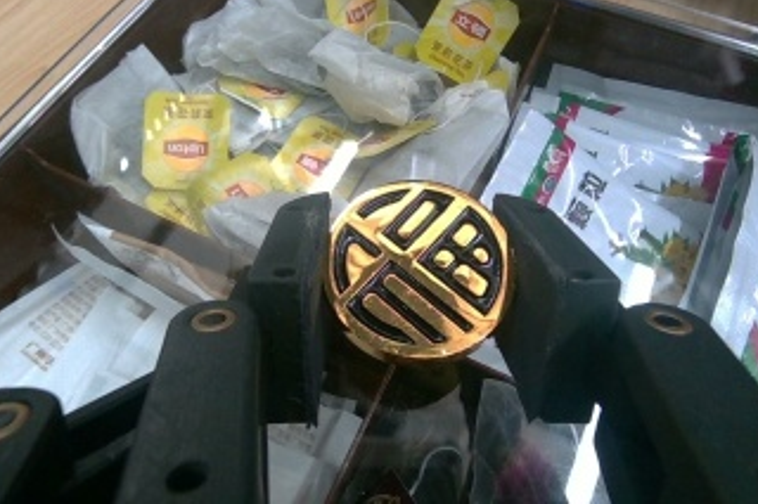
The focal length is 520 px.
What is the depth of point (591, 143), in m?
0.163
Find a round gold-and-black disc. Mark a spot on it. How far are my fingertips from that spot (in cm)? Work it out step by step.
Where the fingertips would meet: pixel (406, 254), depth ≈ 11.4 cm
Round gold-and-black disc: pixel (420, 270), depth ≈ 9.0 cm
Forward = object depth - fingertip depth = 9.0 - 11.4 = -2.4 cm
Right of the fingertips ≈ 0.0 cm
Down from the fingertips ≈ 0.1 cm
Total distance = sqrt(forward^2 + right^2 + down^2) = sqrt((-2.4)^2 + 0.0^2 + 0.1^2) = 2.4 cm
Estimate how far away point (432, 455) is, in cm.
12.1
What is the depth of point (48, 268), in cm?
17.1
